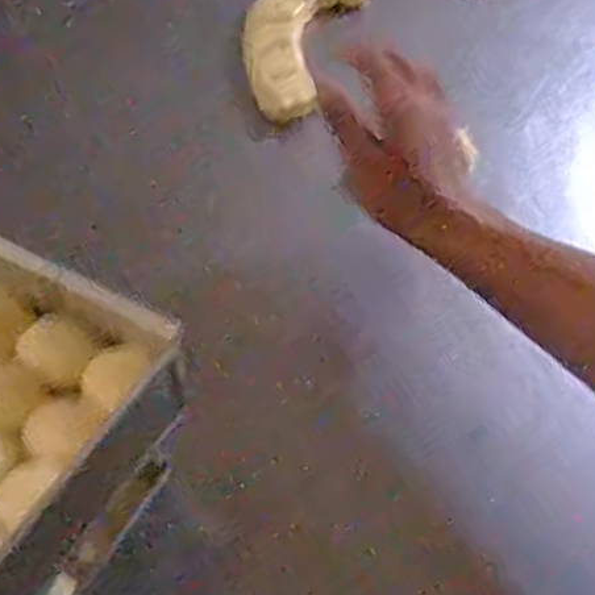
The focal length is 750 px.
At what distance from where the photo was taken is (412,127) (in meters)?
0.525

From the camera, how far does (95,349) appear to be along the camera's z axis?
39.1cm

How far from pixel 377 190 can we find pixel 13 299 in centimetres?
24.8

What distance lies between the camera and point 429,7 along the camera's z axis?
82.2cm

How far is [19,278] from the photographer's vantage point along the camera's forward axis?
0.423 metres

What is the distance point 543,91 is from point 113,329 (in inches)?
21.93

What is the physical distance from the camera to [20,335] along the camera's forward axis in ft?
1.298

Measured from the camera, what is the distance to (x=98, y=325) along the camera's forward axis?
39.9 cm

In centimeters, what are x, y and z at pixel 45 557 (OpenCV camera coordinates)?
(-12.2, 12.7, 36.2)

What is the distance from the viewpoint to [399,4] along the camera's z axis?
817 mm

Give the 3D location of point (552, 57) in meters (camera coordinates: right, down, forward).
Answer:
(0.264, -0.244, 0.792)

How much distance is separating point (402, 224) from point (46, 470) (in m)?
0.282

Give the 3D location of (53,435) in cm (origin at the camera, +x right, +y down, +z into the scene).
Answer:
(-11.7, 6.8, 36.6)

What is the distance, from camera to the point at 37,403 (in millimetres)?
375

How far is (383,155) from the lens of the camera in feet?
1.720
